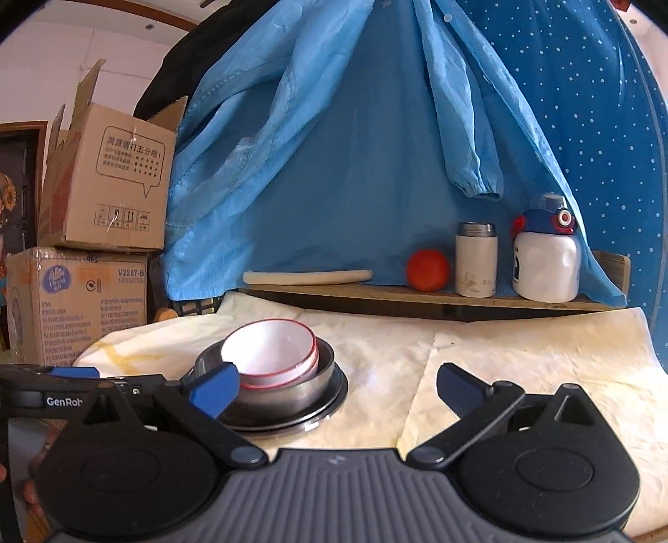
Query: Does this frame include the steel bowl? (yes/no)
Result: Yes
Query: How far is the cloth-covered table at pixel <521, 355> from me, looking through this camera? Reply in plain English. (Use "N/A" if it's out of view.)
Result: The distance from the camera to the cloth-covered table at pixel <521, 355> is 37.0cm.
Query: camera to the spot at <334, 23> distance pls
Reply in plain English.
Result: Relative to the camera, the spot at <334, 23> sits at a depth of 37.0cm.
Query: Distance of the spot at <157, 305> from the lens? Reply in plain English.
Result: The spot at <157, 305> lies at roughly 49.0cm from the camera.
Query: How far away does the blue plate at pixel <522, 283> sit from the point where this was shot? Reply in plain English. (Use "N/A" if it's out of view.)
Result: N/A
